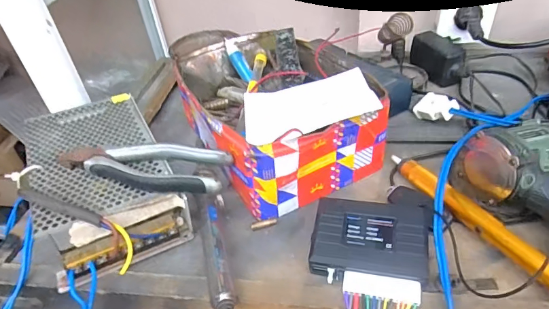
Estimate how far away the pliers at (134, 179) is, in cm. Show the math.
Edge pixels: (57, 158), (232, 163)
True size across the view ~ 14.9 cm
Apparent size = sqrt((232 - 57)**2 + (163 - 158)**2) = 175 px
Focal length ~ 380 px
Depth = focal length * true size / apparent size = 380 * 14.9 / 175 = 32.4 cm
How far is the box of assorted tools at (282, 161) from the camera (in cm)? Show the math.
Edge pixels: (182, 108), (389, 108)
True size across the view ~ 23.0 cm
Apparent size = 389 - 182 = 207 px
Depth = focal length * true size / apparent size = 380 * 23.0 / 207 = 42.2 cm
